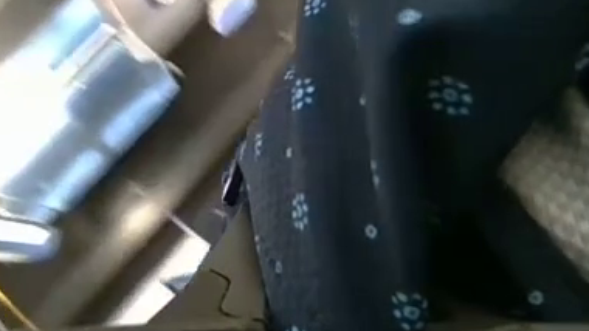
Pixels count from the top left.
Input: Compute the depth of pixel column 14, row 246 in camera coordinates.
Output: around 2402 millimeters
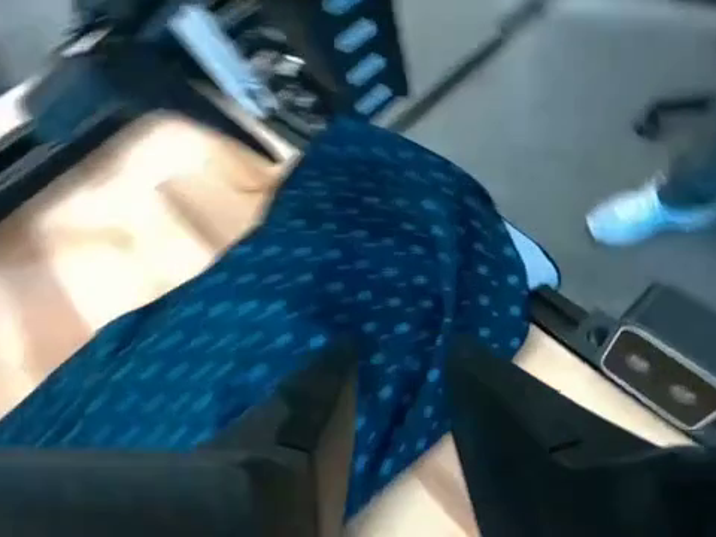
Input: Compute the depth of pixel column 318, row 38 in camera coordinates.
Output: around 482 millimeters
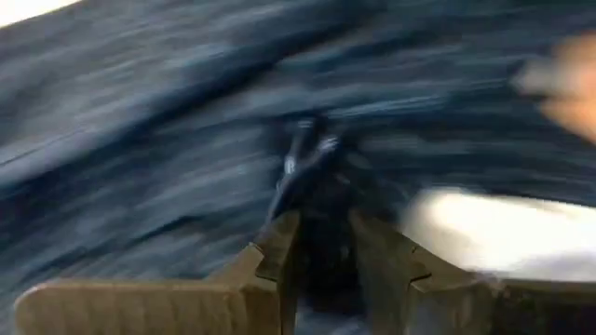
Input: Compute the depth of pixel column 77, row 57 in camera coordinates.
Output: around 136 millimeters
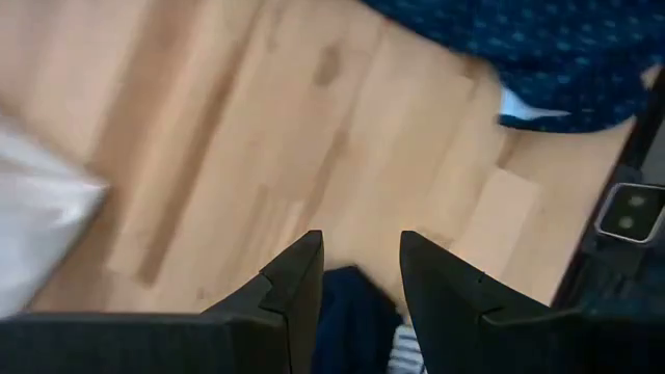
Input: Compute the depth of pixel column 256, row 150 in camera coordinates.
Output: around 271 millimeters
